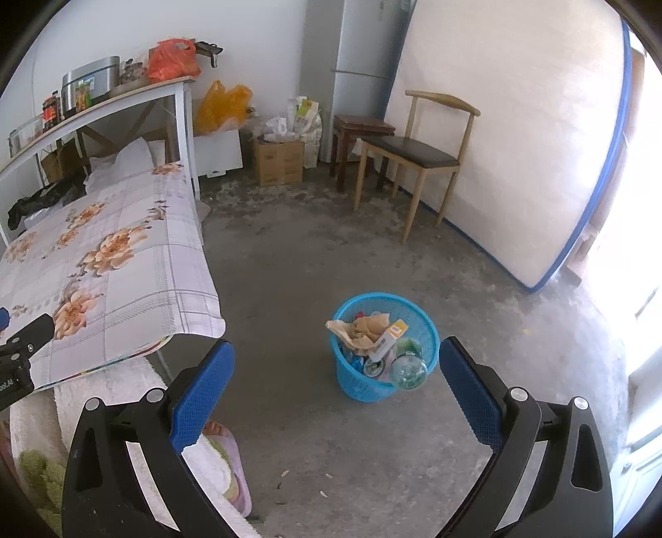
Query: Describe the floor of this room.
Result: It is a bare, grey concrete floor with some worn patches.
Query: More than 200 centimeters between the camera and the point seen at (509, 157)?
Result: nope
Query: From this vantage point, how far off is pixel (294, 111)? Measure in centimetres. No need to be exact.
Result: Looks like 174 centimeters.
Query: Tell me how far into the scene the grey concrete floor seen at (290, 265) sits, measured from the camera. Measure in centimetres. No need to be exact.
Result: Depth: 97 centimeters.
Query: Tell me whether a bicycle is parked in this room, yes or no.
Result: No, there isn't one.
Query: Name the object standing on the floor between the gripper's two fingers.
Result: It is a blue plastic basket with trash in it.
